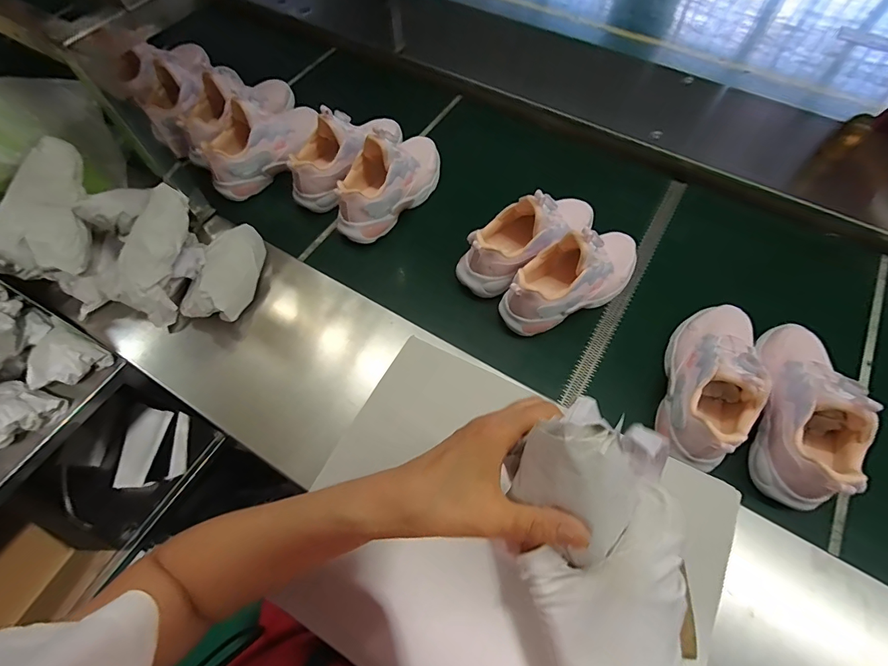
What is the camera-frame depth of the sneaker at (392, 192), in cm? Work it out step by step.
Opposite edges: (372, 133), (372, 242)
Real size across the view ≈ 16.7 cm
Apparent size = 242 − 133 = 109 px
Focal length ≈ 420 px
Depth = focal length × real size ÷ apparent size = 420 × 16.7 ÷ 109 = 64.3 cm
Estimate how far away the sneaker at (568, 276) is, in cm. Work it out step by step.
Opposite edges: (506, 325), (632, 237)
Real size across the view ≈ 20.5 cm
Apparent size = √((632 − 506)² + (325 − 237)²) = 154 px
Depth = focal length × real size ÷ apparent size = 420 × 20.5 ÷ 154 = 55.9 cm
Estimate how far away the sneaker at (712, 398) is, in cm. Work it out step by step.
Opposite edges: (727, 304), (703, 472)
Real size across the view ≈ 20.0 cm
Apparent size = √((727 − 703)² + (472 − 304)²) = 170 px
Depth = focal length × real size ÷ apparent size = 420 × 20.0 ÷ 170 = 49.4 cm
